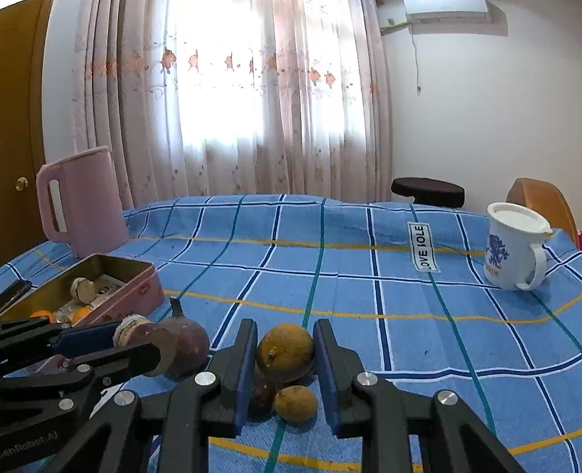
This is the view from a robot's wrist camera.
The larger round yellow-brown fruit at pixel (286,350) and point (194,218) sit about 447 mm from each other.
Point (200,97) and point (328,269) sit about 1177 mm from each other.
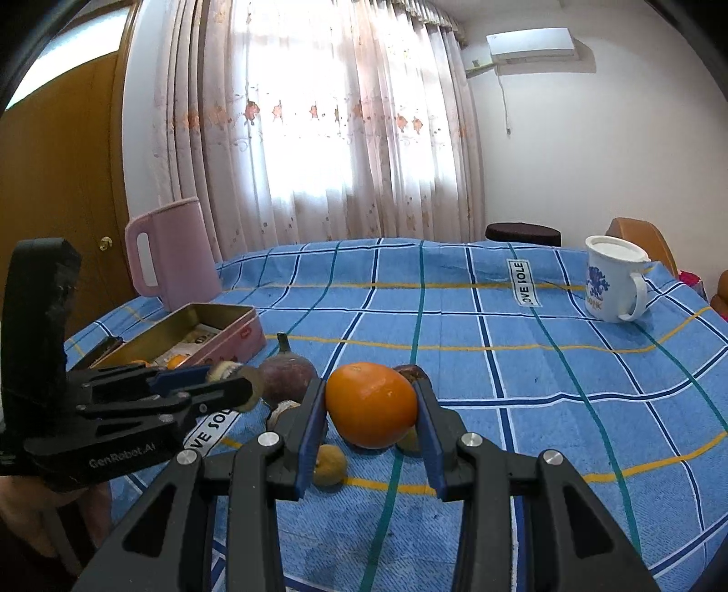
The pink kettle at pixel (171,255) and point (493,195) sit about 2535 mm from each other.
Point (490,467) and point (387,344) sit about 231 mm from each other.
